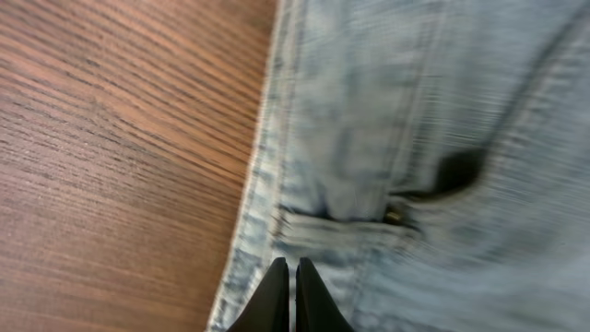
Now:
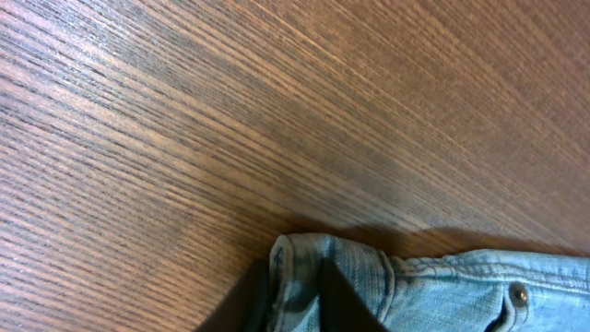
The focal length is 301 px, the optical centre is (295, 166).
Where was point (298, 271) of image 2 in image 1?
moved
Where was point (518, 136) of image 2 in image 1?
out of view
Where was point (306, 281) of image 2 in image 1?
moved
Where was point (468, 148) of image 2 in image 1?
out of view
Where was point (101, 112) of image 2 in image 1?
out of view
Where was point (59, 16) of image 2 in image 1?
out of view
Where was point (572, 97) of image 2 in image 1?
out of view
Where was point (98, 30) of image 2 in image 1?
out of view
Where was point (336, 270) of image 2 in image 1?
on the gripper
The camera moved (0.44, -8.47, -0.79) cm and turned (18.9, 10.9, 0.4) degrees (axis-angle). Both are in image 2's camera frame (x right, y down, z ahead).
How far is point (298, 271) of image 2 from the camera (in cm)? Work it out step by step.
In image 1: it moved, so can't triangulate
Depth ≈ 9.6 cm
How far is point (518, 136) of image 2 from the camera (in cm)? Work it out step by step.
In image 1: out of view, so can't triangulate
Depth ≈ 12.8 cm
